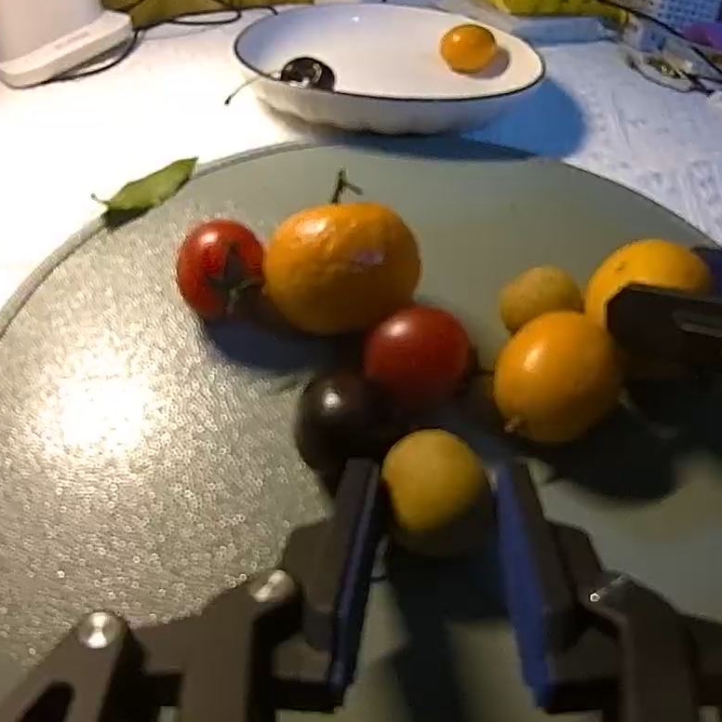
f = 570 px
(1) Is the orange near x=337, y=265 small enough across to fit a 9 centimeters opening? (yes/no)
Solution: Yes
(2) Tell me how far into the scene the orange near x=337, y=265 sits, measured from the camera. Round it.
Solution: 14 centimeters.
